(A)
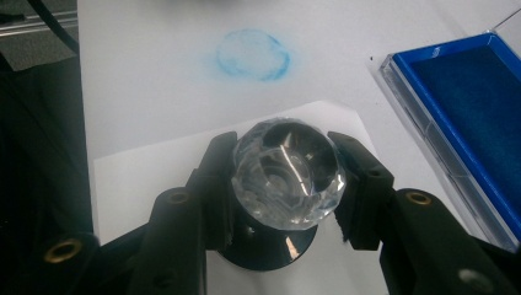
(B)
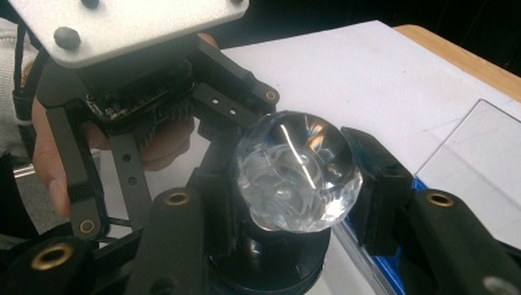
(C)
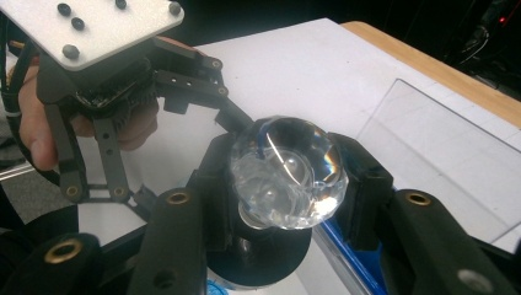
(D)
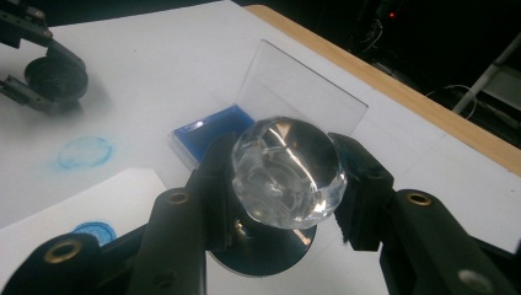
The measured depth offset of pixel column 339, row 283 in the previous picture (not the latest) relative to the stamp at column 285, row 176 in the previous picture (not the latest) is 130 millimetres.
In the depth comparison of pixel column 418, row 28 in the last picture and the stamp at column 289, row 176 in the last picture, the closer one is the stamp at column 289, row 176 in the last picture.
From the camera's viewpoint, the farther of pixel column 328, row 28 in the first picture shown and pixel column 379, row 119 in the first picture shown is pixel column 328, row 28 in the first picture shown.
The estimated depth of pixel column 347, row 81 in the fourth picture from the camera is 427 millimetres.
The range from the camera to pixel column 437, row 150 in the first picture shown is 157 millimetres.
